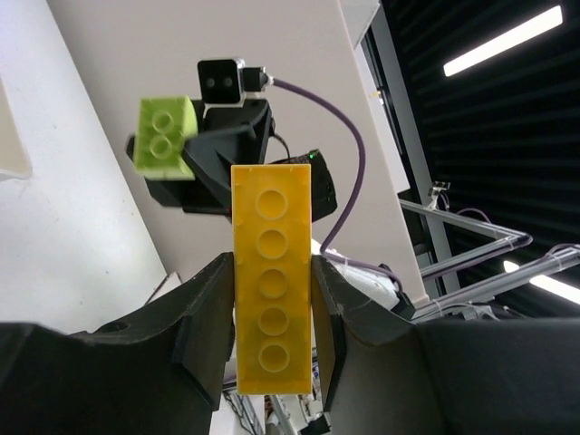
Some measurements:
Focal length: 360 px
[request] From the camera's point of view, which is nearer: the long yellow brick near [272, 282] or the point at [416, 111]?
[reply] The long yellow brick near [272, 282]
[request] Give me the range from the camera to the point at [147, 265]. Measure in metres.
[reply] Roughly 0.661 m
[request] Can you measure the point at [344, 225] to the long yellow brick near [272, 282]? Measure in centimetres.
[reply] Roughly 67.2 cm
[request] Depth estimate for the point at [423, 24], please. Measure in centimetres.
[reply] Roughly 285.9 cm
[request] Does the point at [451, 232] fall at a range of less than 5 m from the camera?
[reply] Yes
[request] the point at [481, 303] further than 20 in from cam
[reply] Yes
